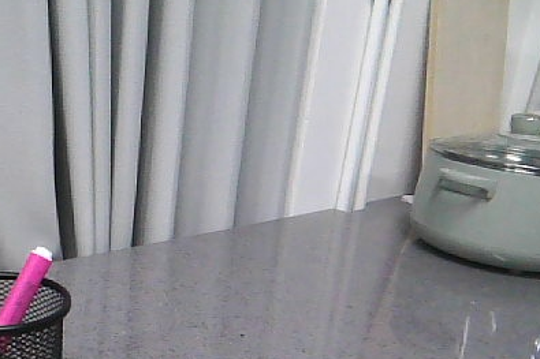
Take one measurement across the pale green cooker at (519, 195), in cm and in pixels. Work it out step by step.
Actual size ~ 20.7 cm
Edges: (502, 266), (539, 116)
Size in pixels = sqrt((539 - 502)**2 + (266 - 116)**2) = 154 px
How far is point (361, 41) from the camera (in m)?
0.98
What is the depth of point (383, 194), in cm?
115.7
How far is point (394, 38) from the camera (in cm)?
100.2
